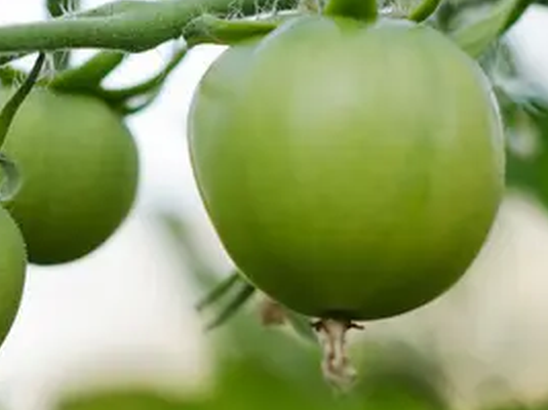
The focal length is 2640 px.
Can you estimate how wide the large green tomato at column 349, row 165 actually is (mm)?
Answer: Just about 40mm.
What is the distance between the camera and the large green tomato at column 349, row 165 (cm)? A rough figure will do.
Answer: About 33cm.
